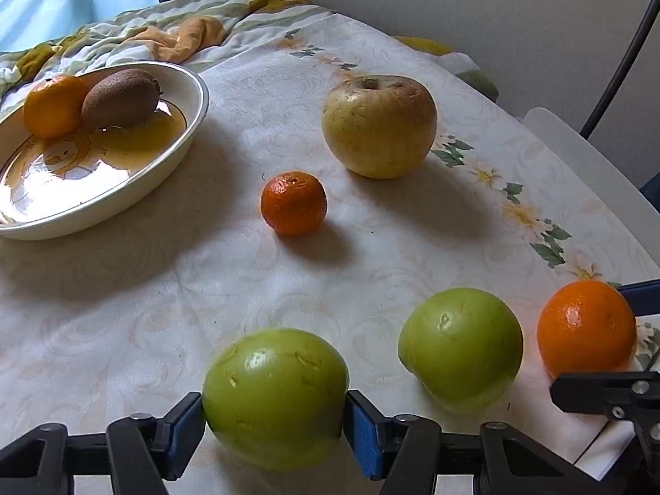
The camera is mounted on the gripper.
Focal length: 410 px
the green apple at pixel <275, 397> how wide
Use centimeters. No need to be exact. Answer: ~5 cm.
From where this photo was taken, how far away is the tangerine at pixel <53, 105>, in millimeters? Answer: ~249 mm.
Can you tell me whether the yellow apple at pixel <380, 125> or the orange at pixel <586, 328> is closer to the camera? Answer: The orange.
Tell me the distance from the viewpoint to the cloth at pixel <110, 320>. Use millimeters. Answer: ~196 mm.
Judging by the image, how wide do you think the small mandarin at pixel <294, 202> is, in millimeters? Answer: ~35 mm.
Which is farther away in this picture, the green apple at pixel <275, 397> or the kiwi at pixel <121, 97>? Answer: The kiwi.
